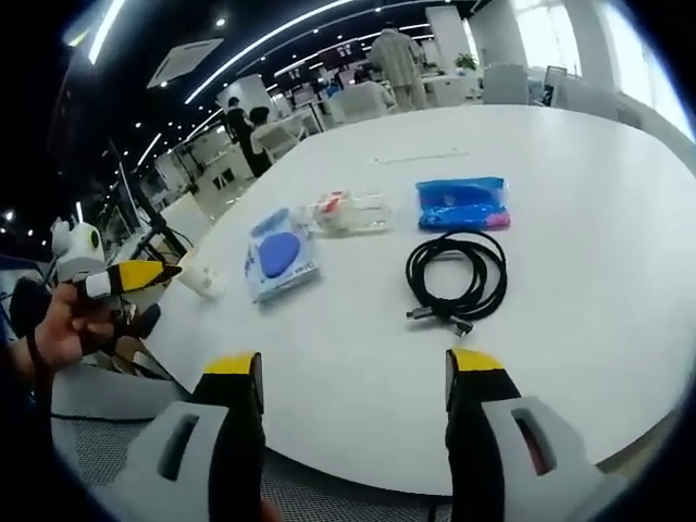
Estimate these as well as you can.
How far away from the viewer does pixel (208, 109) sit? No need to be exact.
3990 mm
Is pixel (474, 283) or pixel (203, 100) the nearer one?
Pixel (474, 283)
Is pixel (240, 123) nearer to the point the photo was taken from than pixel (272, 183)?
No
What is the distance between the camera and pixel (369, 273)? No need to be exact.
284 mm
i need the depth for pixel (285, 305)
No need to be exact.
293 mm
What is the distance between pixel (285, 305) and pixel (240, 123), measured point to point? No need to be exact.
3518 mm
